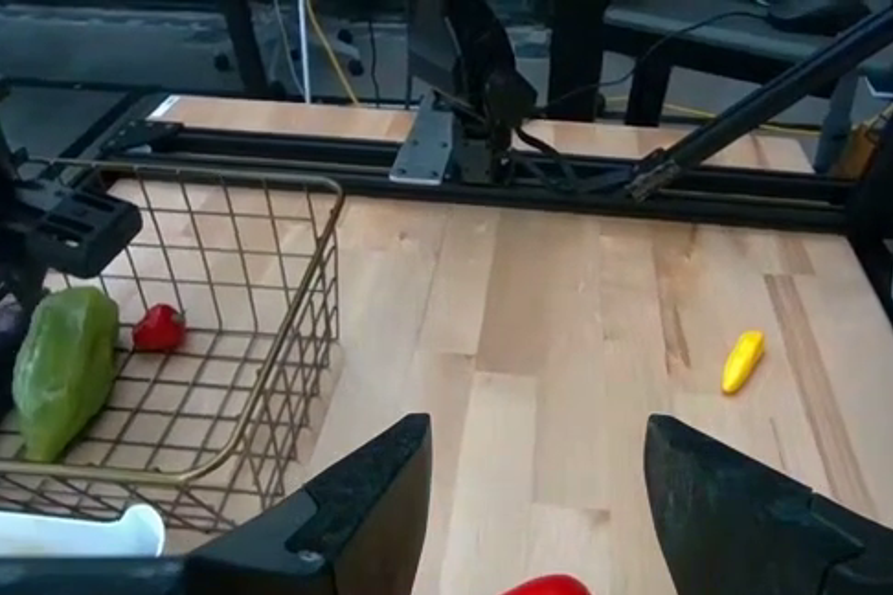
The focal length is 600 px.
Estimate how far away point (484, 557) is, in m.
0.34
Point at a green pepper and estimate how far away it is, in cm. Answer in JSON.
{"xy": [63, 379], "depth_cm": 36.8}
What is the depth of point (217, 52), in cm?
272.1
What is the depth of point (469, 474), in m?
0.38
